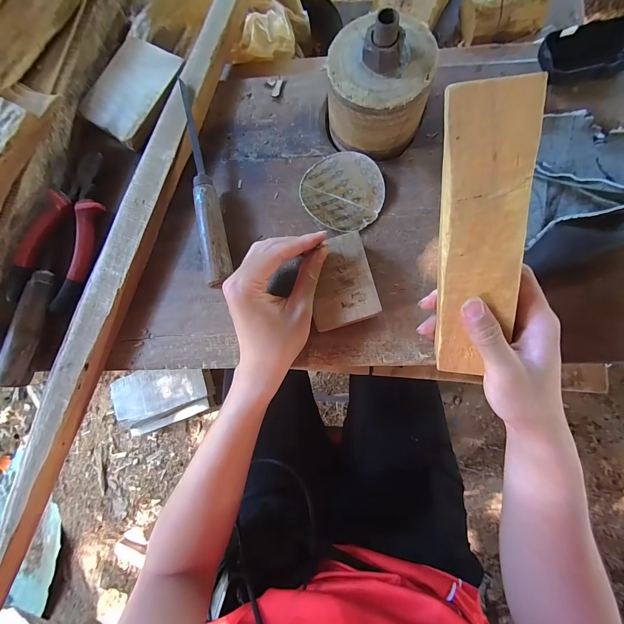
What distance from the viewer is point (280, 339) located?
0.262 meters

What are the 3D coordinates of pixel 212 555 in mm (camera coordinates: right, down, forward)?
(-105, 256, 320)

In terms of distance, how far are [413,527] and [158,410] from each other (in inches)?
35.01

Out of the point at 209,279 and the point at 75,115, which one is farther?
the point at 75,115

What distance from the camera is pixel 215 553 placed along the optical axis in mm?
323

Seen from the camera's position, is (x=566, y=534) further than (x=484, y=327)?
Yes

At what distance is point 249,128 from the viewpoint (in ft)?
1.183

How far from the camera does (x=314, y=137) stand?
1.155ft

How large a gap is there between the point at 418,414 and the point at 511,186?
0.375m

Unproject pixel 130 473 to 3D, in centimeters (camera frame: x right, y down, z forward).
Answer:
(-66.8, 59.5, 111.8)

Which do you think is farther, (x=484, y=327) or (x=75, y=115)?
(x=75, y=115)

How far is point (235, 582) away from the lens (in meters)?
0.371

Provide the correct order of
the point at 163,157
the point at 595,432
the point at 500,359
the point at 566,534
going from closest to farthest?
the point at 500,359 < the point at 566,534 < the point at 163,157 < the point at 595,432

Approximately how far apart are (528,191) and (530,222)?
14.9cm

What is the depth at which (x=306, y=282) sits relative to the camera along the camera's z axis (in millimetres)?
272

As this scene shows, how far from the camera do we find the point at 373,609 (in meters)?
0.301

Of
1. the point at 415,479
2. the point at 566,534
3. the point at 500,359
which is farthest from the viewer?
the point at 415,479

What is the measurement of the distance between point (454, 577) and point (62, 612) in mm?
1596

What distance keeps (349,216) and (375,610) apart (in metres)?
0.403

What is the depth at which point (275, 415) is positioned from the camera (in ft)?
1.691

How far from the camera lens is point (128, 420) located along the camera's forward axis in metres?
1.047

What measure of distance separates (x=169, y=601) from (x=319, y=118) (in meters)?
0.533

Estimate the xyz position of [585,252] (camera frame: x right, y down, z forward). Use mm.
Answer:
(268, -58, 297)
